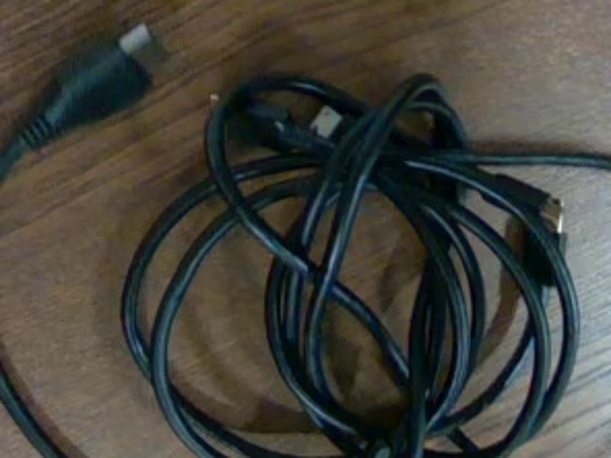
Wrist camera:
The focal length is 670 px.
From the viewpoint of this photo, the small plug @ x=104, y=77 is 21.0 centimeters away.
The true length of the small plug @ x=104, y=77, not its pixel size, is 4.5 centimeters.
